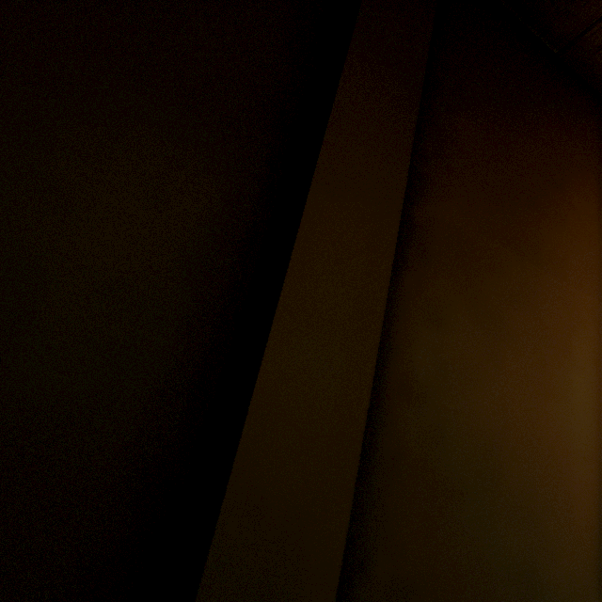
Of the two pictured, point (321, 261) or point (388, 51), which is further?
point (388, 51)

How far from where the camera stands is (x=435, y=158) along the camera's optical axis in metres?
1.11

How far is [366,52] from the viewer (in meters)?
0.99

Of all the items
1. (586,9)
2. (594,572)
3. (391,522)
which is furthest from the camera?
(586,9)

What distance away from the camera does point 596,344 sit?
1303 mm

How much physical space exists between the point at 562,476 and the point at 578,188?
133 cm

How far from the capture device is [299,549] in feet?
2.08

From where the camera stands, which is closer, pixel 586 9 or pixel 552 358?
pixel 552 358

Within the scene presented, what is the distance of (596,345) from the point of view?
51.2 inches

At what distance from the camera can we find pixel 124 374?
0.61 meters

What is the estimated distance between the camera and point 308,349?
0.73m

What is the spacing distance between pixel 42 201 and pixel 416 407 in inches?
40.8

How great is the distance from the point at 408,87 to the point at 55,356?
1285mm

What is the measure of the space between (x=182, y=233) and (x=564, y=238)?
161cm

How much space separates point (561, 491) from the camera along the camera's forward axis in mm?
1051

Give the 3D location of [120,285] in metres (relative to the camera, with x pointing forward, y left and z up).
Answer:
(0.64, 0.38, 0.03)

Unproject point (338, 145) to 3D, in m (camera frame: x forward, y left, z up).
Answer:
(0.88, -0.11, 0.45)

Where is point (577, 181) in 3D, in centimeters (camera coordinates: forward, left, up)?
(150, -137, 60)

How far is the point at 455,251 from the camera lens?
106cm

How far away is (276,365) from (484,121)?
1369mm

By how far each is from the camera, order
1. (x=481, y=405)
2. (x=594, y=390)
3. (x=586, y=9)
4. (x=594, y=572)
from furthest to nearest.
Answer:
(x=586, y=9)
(x=594, y=390)
(x=594, y=572)
(x=481, y=405)

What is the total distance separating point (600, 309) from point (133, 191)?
6.20 feet

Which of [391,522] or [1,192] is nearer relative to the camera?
[1,192]
